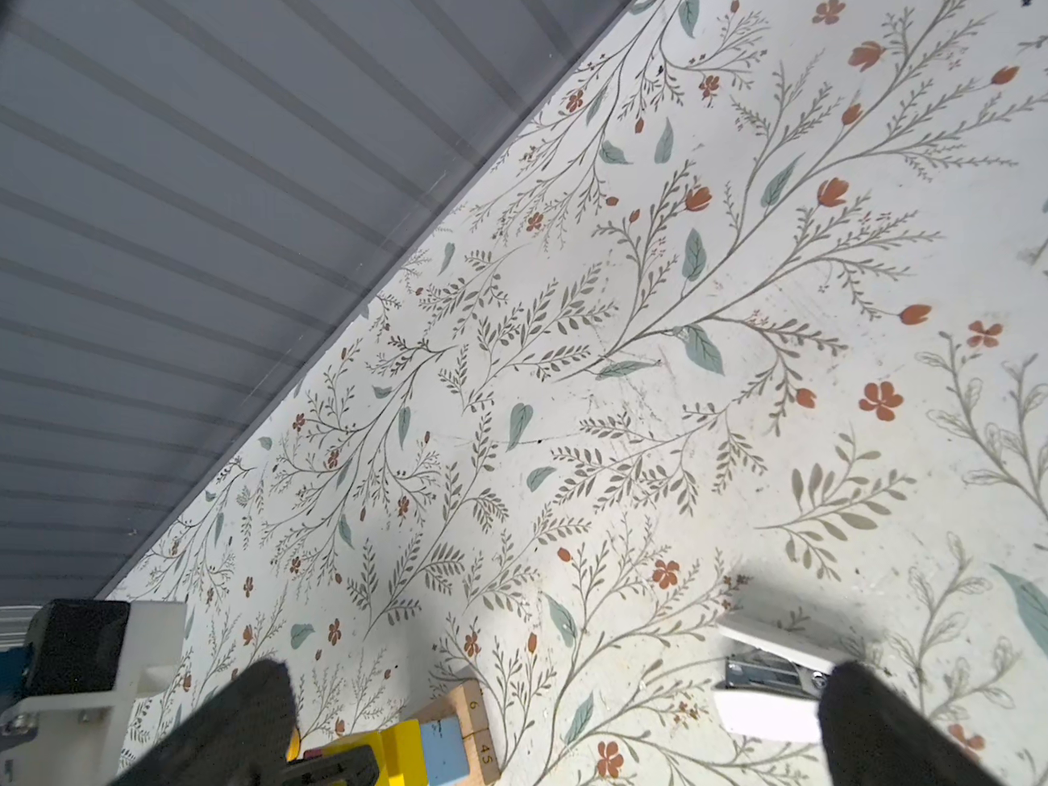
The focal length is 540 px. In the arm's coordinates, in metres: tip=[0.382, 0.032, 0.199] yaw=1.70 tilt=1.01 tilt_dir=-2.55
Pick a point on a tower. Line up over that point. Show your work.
Tower: pixel (449, 746)
Spot straight below the gripper: (787, 648)
Gap right in the image: about -0.187 m
Gap up in the image: about -0.049 m
Image right, in the arm's axes = (cos(yaw), sin(yaw)) = (cos(1.70), sin(1.70)) = (-0.129, 0.992)
Image up, in the arm's axes = (-sin(yaw), cos(yaw)) = (-0.992, -0.129)
Move = gap right * image right + gap up * image up = -0.187 * (-0.129, 0.992) + (-0.049) * (-0.992, -0.129) = (0.073, -0.179) m
New position = tip + move = (0.382, 0.032) + (0.073, -0.179) = (0.455, -0.147) m
Distance to move = sqrt(0.073^2 + (-0.179)^2) = 0.193 m
Lined up to begin with (within 0.02 m)? 0.193 >= 0.02, so no
